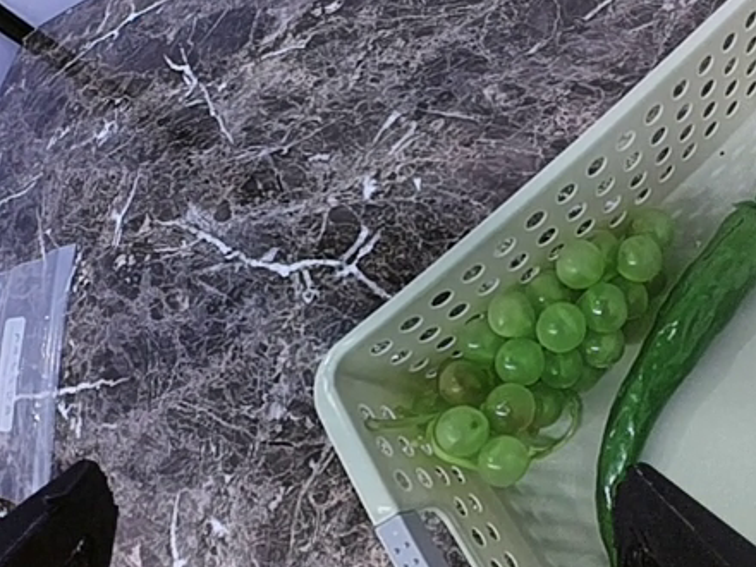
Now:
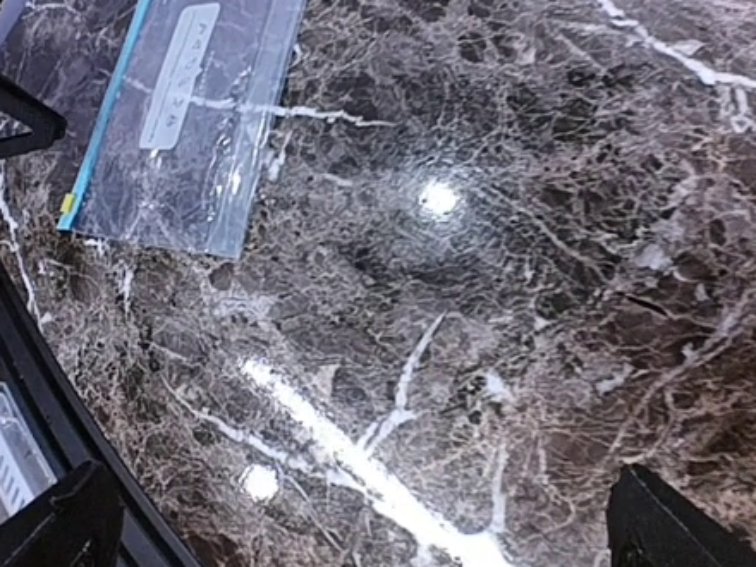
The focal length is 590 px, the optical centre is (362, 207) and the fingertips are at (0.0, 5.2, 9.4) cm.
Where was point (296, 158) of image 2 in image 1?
[86, 418]
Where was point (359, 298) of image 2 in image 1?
[137, 497]
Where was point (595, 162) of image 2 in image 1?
[231, 361]
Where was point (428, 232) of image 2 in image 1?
[159, 442]
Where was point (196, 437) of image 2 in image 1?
out of view
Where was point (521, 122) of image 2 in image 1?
[189, 351]
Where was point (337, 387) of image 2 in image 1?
[143, 558]
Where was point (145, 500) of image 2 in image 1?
out of view
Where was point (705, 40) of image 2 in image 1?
[279, 244]
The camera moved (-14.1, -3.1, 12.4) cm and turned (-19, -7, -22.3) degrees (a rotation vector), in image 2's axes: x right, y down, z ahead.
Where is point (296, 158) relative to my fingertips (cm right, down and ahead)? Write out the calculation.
In image 1: (86, 418)
Lens distortion: too large to triangulate
Depth by eye ≈ 30.8 cm
Right of the camera = (x − centre x) × depth / focal length = (296 − 362) × 30.8 / 590 = -3.4 cm
Down from the camera = (y − centre y) × depth / focal length = (158 − 207) × 30.8 / 590 = -2.6 cm
From the fingertips = (right, down, depth) − fingertips = (-3.4, -2.6, 30.8) − (0.0, 5.2, 9.4) = (-3.4, -7.8, 21.4) cm
Between the fingers? no
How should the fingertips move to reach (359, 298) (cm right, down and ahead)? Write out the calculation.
In image 1: (137, 497)
Lens distortion: too large to triangulate
Depth by eye ≈ 26.5 cm
Right of the camera = (x − centre x) × depth / focal length = (359 − 362) × 26.5 / 590 = -0.1 cm
Down from the camera = (y − centre y) × depth / focal length = (298 − 207) × 26.5 / 590 = 4.1 cm
From the fingertips = (right, down, depth) − fingertips = (-0.1, 4.1, 26.5) − (0.0, 5.2, 9.4) = (-0.1, -1.1, 17.1) cm
Between the fingers? no
